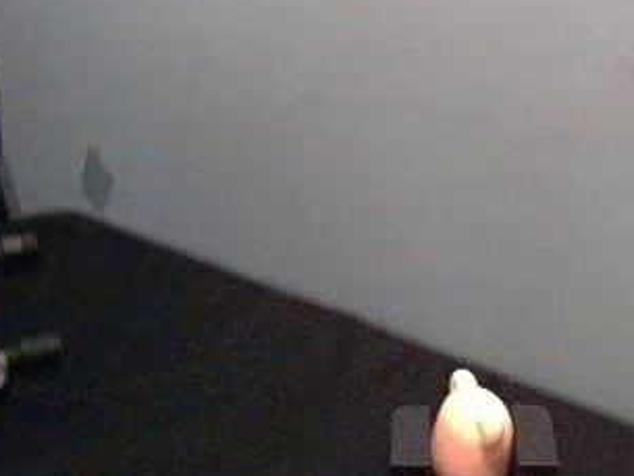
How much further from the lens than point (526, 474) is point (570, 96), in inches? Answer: Estimated 12.2 in.
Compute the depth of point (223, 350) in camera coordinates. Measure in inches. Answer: Somewhere near 24.7 in.
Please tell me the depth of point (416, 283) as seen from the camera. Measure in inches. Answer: Its depth is about 23.5 in.
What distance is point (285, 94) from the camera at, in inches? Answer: 24.9 in.
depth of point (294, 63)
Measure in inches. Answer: The camera is 24.1 in from point (294, 63).
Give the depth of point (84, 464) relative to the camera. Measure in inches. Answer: Estimated at 20.6 in.
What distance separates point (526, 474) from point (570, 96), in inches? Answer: The distance is about 13.8 in.
